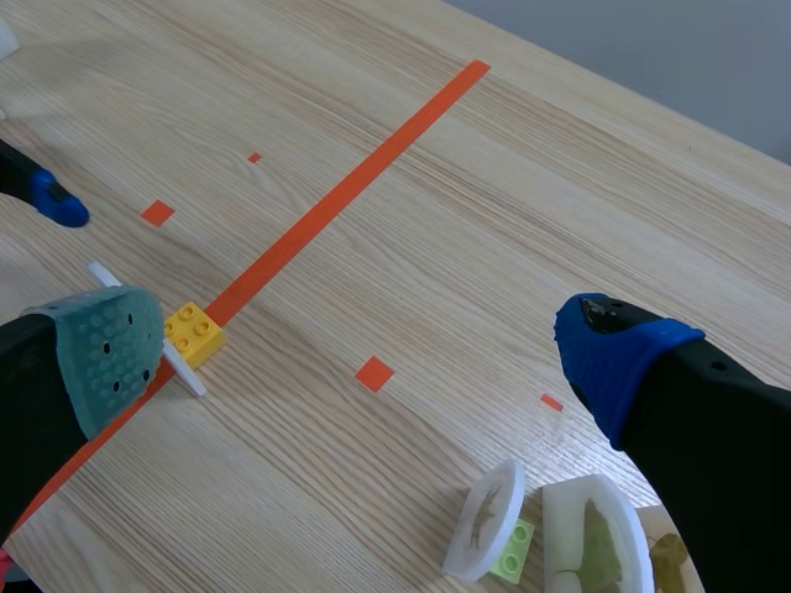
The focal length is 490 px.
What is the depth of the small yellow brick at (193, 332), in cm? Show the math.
Actual size: about 3.7 cm
Edge pixels: (177, 312), (211, 354)
Apparent size = sqrt((211 - 177)^2 + (354 - 312)^2) = 54 px
Depth = focal length * actual size / apparent size = 490 * 3.7 / 54 = 33.6 cm
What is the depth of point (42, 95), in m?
0.433
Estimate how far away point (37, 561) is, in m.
0.266
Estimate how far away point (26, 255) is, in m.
0.356
